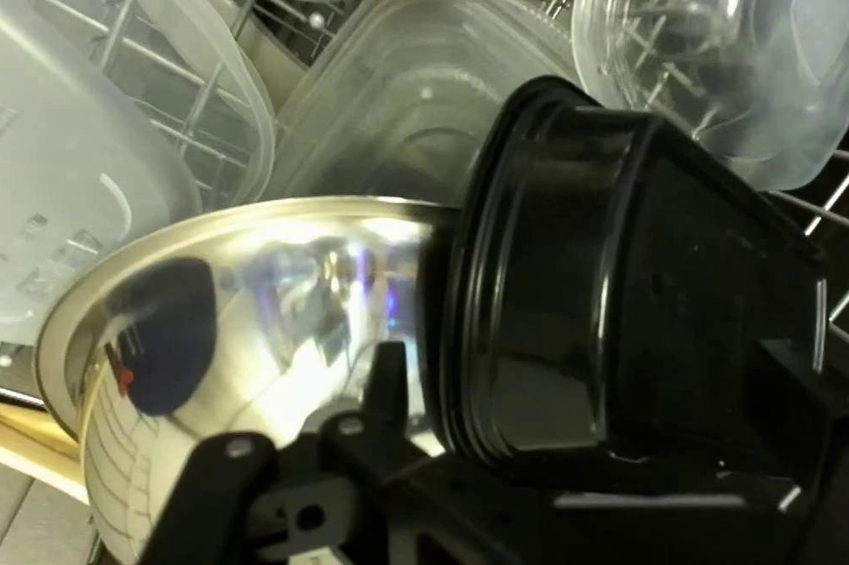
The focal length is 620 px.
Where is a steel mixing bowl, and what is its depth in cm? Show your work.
Pixel: (212, 334)
Endpoints: (198, 218), (304, 422)
Span in pixels = √((304 − 198)² + (422 − 218)²) = 230 px
Physical span ≈ 8.4 cm
Distance = focal length × physical span / span in pixels = 620 × 8.4 / 230 = 22.6 cm
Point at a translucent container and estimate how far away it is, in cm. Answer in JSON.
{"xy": [750, 69], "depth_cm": 25.6}
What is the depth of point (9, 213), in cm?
22.1
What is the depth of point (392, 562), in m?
0.099
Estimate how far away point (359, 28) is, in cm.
25.9
